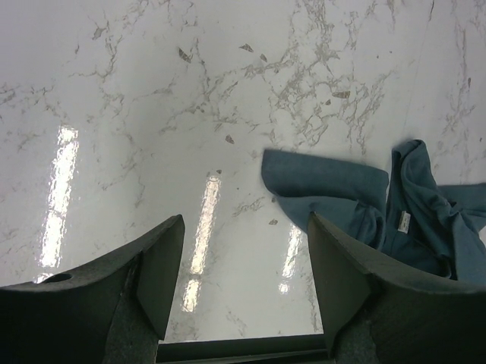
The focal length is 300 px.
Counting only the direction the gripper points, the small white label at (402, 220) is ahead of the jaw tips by 12.5 cm.
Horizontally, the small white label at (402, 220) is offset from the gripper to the right.
